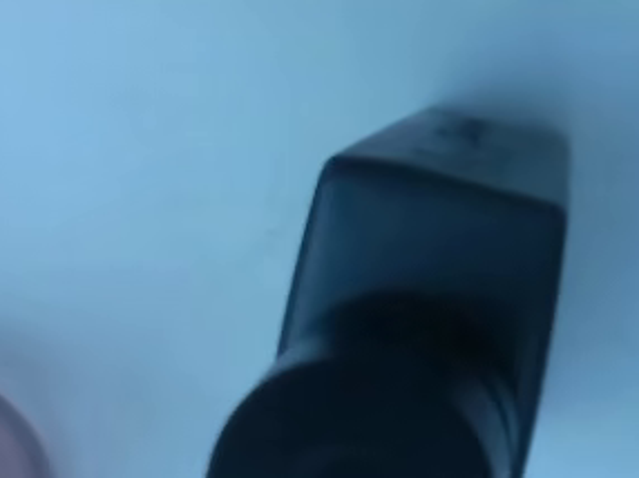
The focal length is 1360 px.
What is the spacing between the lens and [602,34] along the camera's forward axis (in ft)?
0.900

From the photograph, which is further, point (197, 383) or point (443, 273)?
point (197, 383)

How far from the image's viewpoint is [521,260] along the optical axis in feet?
0.558

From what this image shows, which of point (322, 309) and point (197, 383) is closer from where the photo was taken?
point (322, 309)

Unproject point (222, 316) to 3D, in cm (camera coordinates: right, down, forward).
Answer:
(-2.0, 1.6, 29.3)

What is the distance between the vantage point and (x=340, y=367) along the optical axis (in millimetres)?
143

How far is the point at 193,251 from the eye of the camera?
0.956 ft

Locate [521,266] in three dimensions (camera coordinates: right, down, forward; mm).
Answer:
(25, 4, 170)

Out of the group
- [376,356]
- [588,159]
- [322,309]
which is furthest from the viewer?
[588,159]

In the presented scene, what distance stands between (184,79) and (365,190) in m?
0.123

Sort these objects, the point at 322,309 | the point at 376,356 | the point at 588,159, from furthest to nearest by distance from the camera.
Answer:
the point at 588,159
the point at 322,309
the point at 376,356

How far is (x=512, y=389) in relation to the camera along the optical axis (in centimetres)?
16.8

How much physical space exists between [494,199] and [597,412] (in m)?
0.127

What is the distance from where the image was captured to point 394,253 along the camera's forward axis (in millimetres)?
172

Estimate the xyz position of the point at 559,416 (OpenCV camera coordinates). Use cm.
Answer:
(5.1, 3.8, 28.6)

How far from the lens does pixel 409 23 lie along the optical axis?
0.279 meters

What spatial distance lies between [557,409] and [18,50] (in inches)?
5.29

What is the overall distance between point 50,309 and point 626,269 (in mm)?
122

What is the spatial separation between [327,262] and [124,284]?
12.9cm

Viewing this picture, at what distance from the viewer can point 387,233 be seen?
17.2 centimetres

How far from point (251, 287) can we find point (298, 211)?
0.063ft

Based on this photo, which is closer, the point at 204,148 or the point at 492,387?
the point at 492,387

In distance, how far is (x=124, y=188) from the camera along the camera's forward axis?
0.291 metres
